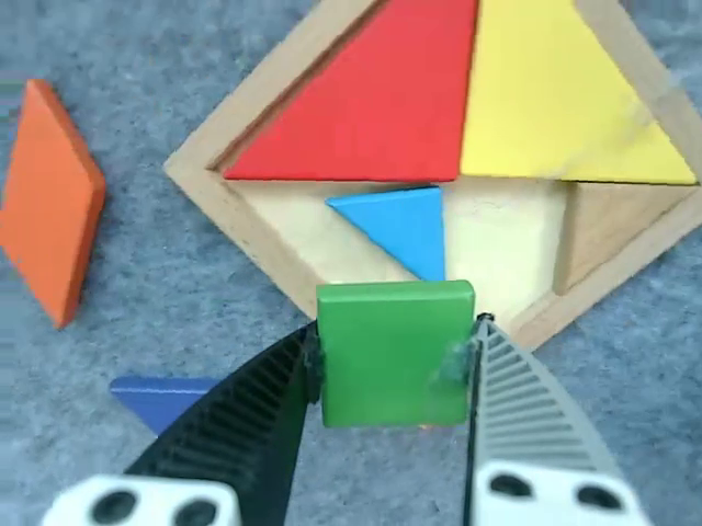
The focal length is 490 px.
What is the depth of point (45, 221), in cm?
14.9
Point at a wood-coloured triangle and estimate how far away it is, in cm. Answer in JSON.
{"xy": [609, 219], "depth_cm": 14.1}
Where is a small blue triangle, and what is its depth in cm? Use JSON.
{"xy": [406, 224], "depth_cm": 14.4}
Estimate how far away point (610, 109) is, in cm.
13.4
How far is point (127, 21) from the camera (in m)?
0.142
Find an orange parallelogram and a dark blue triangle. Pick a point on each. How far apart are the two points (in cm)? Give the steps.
Orange parallelogram: pixel (49, 214), depth: about 14.8 cm
Dark blue triangle: pixel (165, 396), depth: about 16.3 cm
Gap across the image: about 6.5 cm
Depth gap = 16.3 - 14.8 = 1.5 cm
Straight-line distance = sqrt(gap across the image^2 + depth gap^2) = sqrt(6.5^2 + 1.5^2) = 6.7 cm
